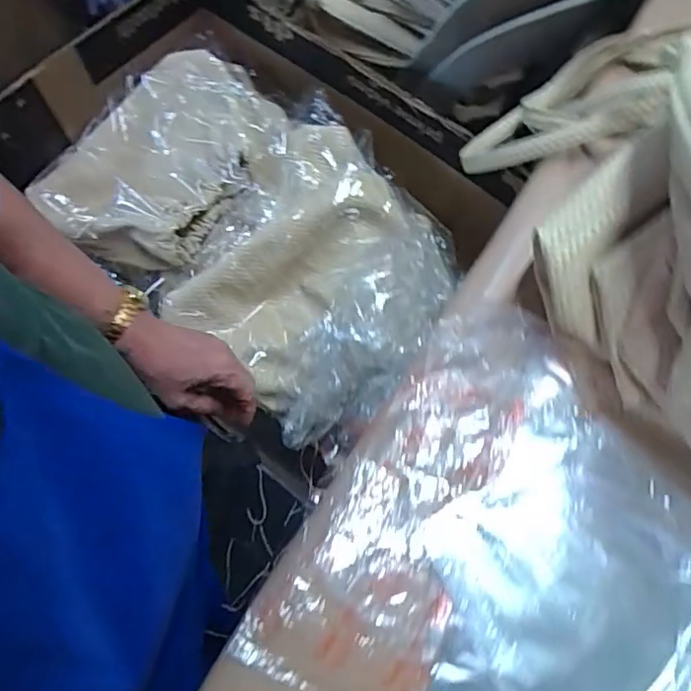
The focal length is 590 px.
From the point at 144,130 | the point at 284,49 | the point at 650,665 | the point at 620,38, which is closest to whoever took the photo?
the point at 650,665

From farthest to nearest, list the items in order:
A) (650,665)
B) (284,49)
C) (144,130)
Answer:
1. (284,49)
2. (144,130)
3. (650,665)

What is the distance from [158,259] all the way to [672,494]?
1.938 feet

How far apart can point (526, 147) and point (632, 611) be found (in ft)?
1.30

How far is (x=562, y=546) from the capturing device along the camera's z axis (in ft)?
1.32

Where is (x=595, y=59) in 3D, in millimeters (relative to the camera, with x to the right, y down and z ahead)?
(261, -298, 611)

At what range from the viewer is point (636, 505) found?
40.0 centimetres

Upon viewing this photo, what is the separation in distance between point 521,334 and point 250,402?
0.837 ft

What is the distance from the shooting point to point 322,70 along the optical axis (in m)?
0.80

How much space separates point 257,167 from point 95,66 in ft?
0.99

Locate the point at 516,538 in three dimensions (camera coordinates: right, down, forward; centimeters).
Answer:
(11.9, 13.4, 40.8)

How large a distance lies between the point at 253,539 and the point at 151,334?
19.7 cm

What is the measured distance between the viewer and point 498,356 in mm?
459

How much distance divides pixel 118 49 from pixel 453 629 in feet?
2.72

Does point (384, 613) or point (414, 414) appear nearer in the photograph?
point (384, 613)

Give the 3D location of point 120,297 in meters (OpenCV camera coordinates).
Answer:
(-0.190, -0.041, 0.497)

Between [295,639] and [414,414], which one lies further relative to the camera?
[414,414]

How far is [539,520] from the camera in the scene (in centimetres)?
40.8

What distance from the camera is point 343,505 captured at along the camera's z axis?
1.387ft

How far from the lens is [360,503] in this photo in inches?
16.61

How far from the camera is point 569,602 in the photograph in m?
0.39

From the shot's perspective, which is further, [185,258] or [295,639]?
[185,258]
